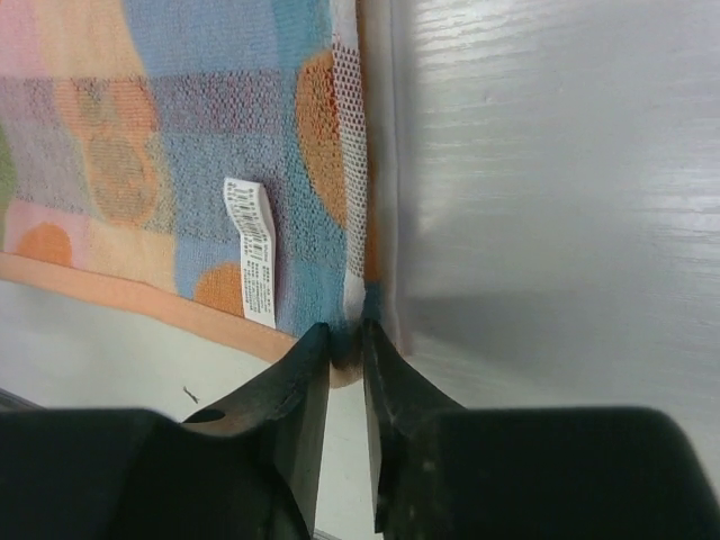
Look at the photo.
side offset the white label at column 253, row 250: left by 3 centimeters
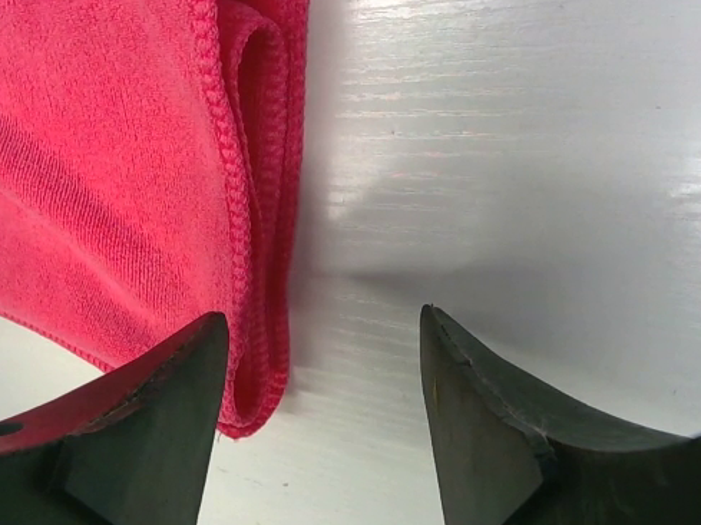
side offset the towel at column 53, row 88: left by 8 centimeters
